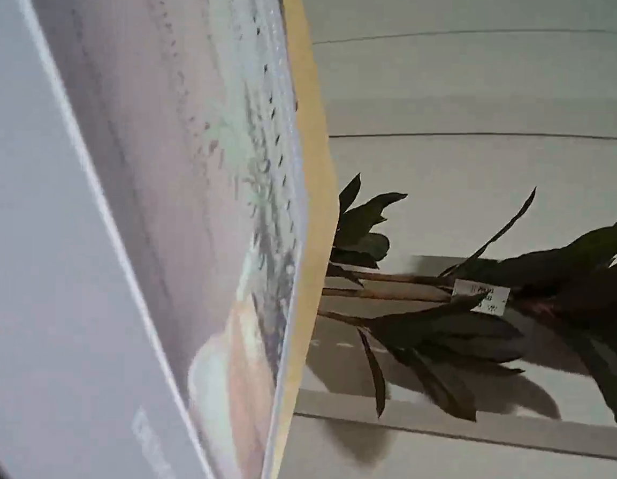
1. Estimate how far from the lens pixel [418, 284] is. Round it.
1.4 meters
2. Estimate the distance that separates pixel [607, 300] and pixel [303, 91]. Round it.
0.9 meters
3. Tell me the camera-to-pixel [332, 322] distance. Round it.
1.6 meters
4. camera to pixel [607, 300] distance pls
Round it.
1.2 meters
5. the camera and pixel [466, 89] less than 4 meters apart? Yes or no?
yes
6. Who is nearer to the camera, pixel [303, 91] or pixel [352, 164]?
pixel [303, 91]
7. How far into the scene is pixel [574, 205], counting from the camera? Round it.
1.9 meters
